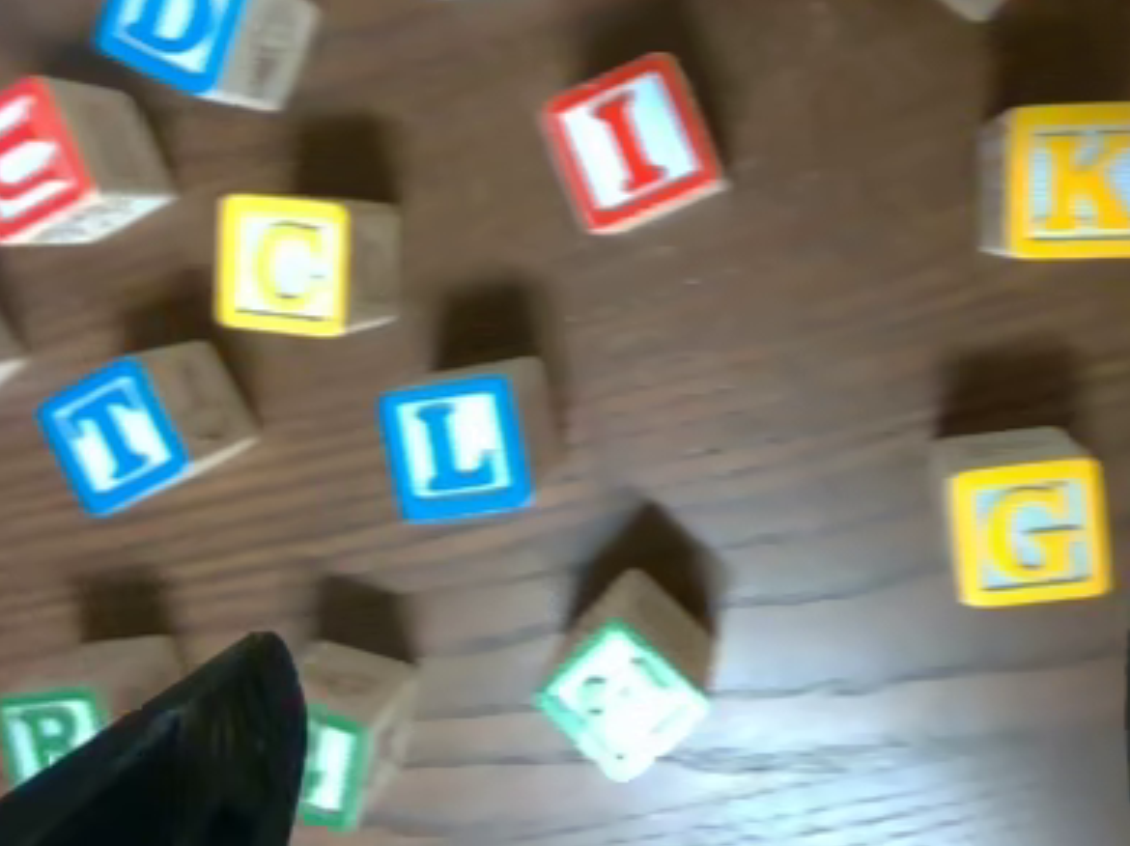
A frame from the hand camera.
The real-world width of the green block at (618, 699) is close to 3.1 cm.
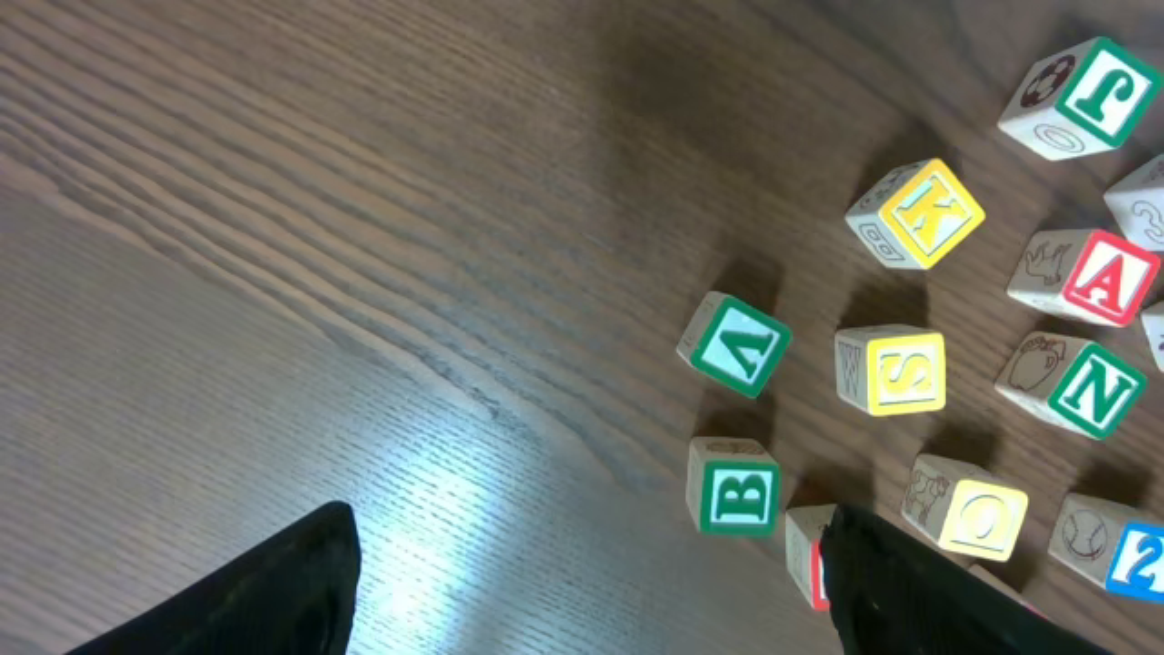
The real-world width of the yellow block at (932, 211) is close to 3.0 cm.
